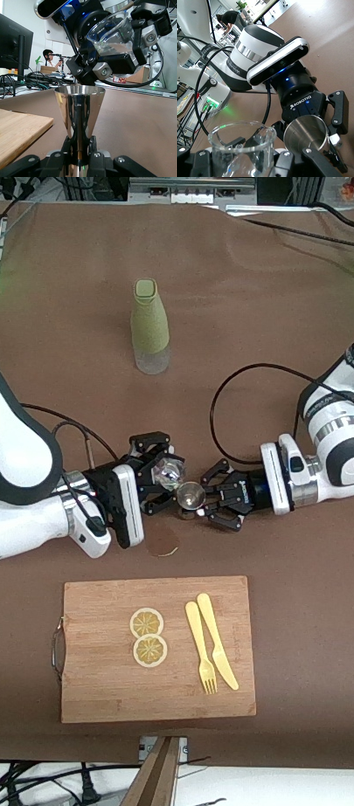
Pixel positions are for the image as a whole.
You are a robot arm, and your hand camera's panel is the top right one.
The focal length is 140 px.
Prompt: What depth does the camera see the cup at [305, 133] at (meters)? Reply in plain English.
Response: I'd say 0.189 m.

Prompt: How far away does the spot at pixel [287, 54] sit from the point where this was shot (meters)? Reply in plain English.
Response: The camera is 0.197 m from the spot at pixel [287, 54].

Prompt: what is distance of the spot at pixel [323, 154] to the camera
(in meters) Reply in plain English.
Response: It's 0.150 m away.

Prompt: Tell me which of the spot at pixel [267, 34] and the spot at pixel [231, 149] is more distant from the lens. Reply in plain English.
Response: The spot at pixel [267, 34] is further.

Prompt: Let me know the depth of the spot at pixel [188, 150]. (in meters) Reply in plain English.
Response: The camera is 0.100 m from the spot at pixel [188, 150].

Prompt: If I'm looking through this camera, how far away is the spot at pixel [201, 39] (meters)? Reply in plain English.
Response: I'd estimate 0.360 m.

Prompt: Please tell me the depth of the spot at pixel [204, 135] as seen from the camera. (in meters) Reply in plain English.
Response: Roughly 0.699 m.

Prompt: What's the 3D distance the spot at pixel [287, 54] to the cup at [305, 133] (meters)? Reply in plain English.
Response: Roughly 0.108 m.

